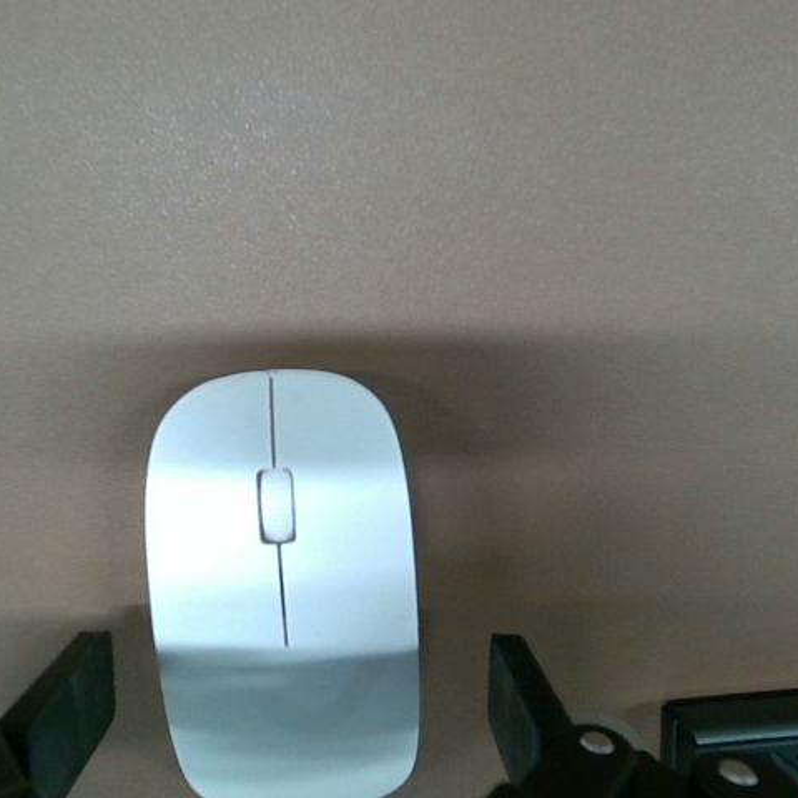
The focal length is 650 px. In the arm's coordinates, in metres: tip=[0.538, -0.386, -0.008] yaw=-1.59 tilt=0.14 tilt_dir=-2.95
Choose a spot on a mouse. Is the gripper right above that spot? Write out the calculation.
Mouse: pixel (283, 599)
Spot straight below the gripper: (302, 649)
Gap right in the picture: about -0.002 m
Gap up in the picture: about 0.024 m
Picture right, in the arm's axes = (cos(yaw), sin(yaw)) = (cos(-1.59), sin(-1.59)) = (-0.019, -1.000)
Picture up, in the arm's axes = (-sin(yaw), cos(yaw)) = (1.000, -0.019)
Move = gap right * picture right + gap up * picture up = -0.002 * (-0.019, -1.000) + 0.024 * (1.000, -0.019) = (0.024, 0.002) m
New position = tip + move = (0.538, -0.386) + (0.024, 0.002) = (0.562, -0.384) m
Distance to move = sqrt(0.024^2 + 0.002^2) = 0.024 m
Lined up (within 0.02 m)? 0.024 >= 0.02, so no
